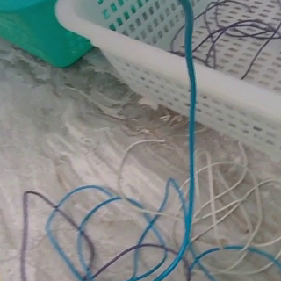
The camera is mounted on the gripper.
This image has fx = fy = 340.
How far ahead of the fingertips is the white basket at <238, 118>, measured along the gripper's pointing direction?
~15.4 centimetres
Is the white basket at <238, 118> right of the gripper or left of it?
Right
